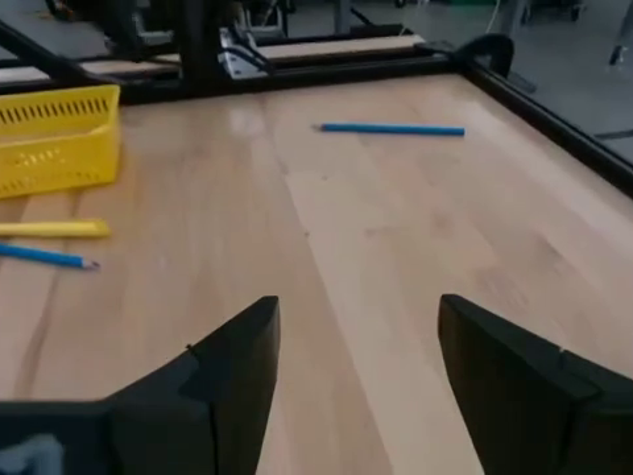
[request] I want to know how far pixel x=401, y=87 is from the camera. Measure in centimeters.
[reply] 58 cm
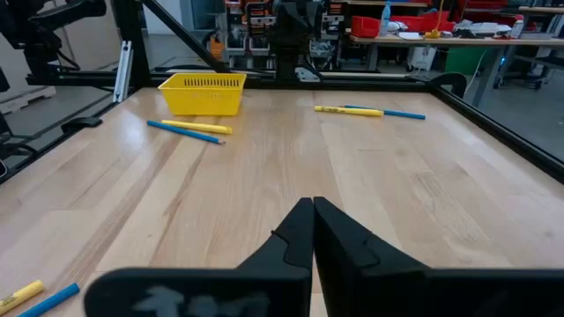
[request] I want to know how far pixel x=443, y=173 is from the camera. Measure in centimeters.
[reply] 39 cm
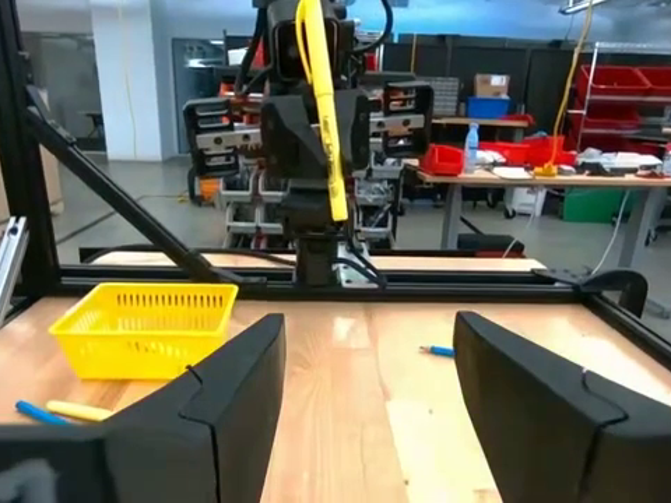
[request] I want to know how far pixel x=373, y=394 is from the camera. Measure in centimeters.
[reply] 41 cm
